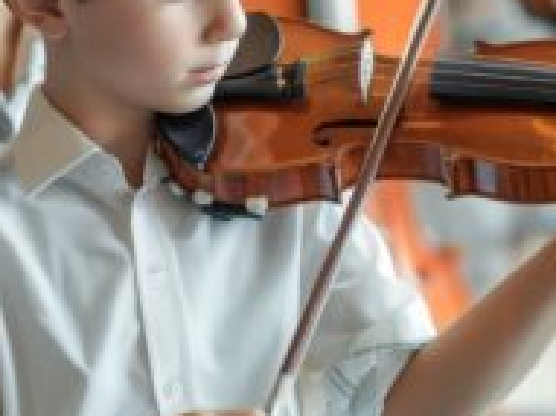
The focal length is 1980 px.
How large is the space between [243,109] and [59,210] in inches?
6.9

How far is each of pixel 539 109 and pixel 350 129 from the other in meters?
0.14

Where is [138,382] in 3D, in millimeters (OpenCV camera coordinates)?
(-88, 110, 1252)

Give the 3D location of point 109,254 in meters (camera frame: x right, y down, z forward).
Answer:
(-0.11, 0.03, 1.27)

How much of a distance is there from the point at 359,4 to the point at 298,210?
1.50 meters

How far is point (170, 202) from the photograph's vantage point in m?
1.30

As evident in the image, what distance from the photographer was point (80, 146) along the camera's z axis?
4.13 ft

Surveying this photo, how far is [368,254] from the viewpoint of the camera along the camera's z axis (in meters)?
1.33

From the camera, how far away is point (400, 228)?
269cm

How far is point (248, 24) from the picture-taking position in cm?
148

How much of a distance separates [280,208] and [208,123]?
2.9 inches

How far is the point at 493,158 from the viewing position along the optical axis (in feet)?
4.47

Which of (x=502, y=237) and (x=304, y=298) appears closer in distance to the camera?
(x=304, y=298)

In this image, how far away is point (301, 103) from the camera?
1.41m

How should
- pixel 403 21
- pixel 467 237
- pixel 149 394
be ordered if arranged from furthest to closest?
pixel 467 237 → pixel 403 21 → pixel 149 394

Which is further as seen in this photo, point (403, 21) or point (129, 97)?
point (403, 21)

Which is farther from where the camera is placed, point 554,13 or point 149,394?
point 554,13

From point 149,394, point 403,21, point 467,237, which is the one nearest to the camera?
point 149,394

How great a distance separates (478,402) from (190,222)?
220 millimetres

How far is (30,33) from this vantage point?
1596 mm

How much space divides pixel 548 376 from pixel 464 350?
85.1 inches

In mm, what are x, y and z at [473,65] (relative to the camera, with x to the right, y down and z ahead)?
(136, -100, 1380)

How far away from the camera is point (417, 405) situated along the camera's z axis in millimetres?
1277
